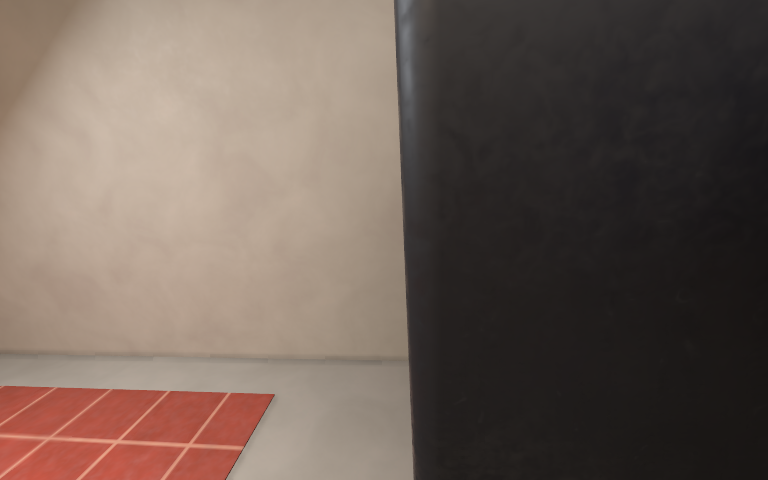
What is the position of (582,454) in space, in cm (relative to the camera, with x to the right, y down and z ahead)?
(34.5, 37.3, 55.6)

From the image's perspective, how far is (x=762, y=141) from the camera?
39.8 centimetres

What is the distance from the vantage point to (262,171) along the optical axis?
1.653 metres

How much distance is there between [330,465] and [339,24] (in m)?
1.872

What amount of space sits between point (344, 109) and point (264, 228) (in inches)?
29.80

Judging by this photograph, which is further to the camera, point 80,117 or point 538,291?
point 80,117

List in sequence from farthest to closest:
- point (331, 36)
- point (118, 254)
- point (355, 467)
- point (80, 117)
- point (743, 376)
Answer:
point (118, 254), point (80, 117), point (331, 36), point (355, 467), point (743, 376)

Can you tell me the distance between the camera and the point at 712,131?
401 mm

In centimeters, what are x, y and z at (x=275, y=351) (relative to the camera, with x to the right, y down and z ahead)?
(-66.5, 68.3, 195.8)

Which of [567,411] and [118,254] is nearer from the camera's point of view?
[567,411]

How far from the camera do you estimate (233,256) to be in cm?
180.7

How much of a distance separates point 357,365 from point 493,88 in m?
1.750

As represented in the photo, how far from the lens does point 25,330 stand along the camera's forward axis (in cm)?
211.9

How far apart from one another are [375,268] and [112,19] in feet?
5.731

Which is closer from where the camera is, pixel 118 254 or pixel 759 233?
pixel 759 233

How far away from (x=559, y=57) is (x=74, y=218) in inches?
97.40

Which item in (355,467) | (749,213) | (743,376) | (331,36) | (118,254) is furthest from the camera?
(118,254)

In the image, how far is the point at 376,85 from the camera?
1484 millimetres

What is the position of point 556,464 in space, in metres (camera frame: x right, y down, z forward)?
(0.306, 0.398, 0.567)

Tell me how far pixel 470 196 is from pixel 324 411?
147.1 centimetres

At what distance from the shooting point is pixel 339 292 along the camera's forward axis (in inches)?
70.92

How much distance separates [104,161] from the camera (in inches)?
68.02

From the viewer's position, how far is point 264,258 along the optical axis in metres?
1.791
